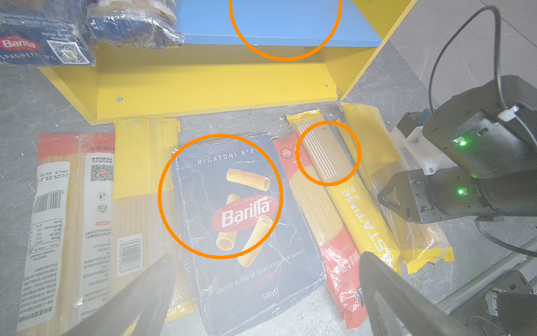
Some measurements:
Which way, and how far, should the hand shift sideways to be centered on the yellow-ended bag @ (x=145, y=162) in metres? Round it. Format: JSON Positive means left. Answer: {"left_m": 0.17}
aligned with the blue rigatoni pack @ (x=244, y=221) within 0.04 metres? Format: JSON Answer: {"estimate": false}
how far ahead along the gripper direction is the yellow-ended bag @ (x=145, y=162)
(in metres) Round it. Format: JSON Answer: {"estimate_m": 0.18}
